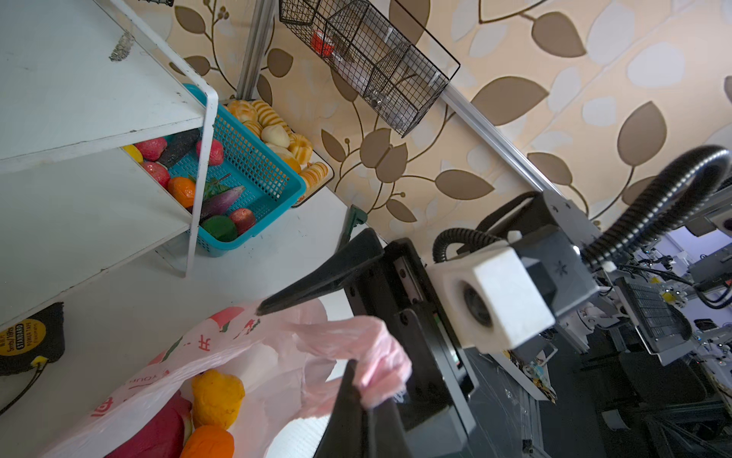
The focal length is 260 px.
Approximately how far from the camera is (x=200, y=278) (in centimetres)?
47.8

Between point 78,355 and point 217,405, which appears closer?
point 217,405

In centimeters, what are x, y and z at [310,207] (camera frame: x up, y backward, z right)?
(5.7, -72.8, -15.6)

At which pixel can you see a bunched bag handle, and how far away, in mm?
(380, 357), 88 mm

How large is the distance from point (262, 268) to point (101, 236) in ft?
0.91

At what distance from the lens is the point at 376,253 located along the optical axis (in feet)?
0.53

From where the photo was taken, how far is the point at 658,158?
1.697 ft

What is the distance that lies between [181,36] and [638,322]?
1.16 meters

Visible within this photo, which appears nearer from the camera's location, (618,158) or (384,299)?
(384,299)

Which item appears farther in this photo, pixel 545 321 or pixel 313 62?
pixel 313 62

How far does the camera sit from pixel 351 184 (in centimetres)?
85.9

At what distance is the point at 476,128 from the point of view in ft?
1.97

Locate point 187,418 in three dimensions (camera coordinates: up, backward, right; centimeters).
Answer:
(-22.1, -31.8, -22.2)

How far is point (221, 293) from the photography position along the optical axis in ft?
1.59

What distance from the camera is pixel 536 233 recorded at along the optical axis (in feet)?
0.35

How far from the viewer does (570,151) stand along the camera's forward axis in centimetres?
57.0

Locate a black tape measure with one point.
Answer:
(27, 340)

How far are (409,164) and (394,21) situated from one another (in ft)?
1.04

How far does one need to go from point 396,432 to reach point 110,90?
0.31 meters
